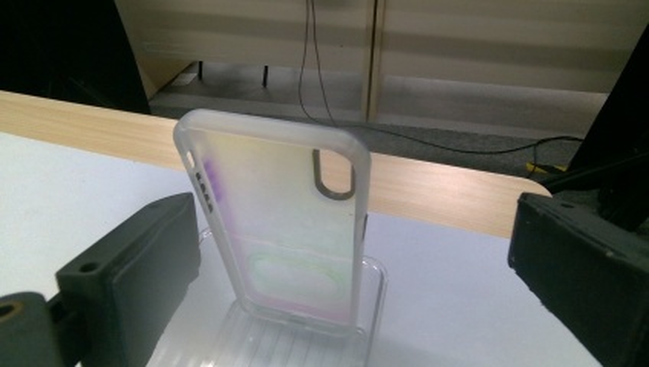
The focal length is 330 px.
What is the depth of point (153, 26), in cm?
143.5
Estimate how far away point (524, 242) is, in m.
0.088
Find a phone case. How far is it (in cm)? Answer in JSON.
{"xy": [286, 225], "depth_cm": 15.2}
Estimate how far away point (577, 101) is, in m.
1.657
